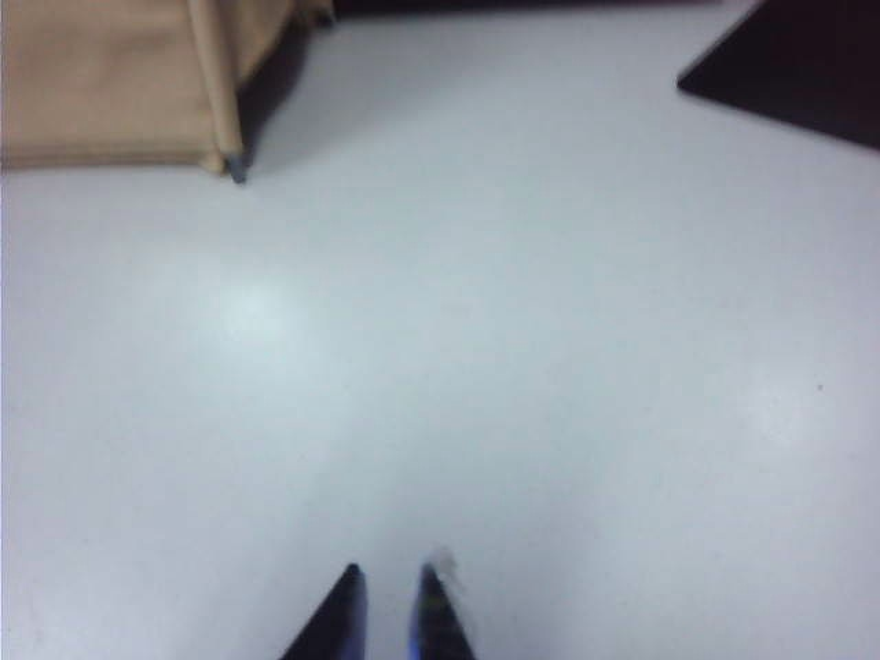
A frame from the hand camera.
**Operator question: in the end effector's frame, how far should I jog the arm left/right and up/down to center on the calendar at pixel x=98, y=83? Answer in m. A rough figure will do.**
left 0.14 m, up 0.03 m

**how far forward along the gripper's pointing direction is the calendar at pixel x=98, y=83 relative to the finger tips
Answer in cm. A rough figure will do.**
21 cm

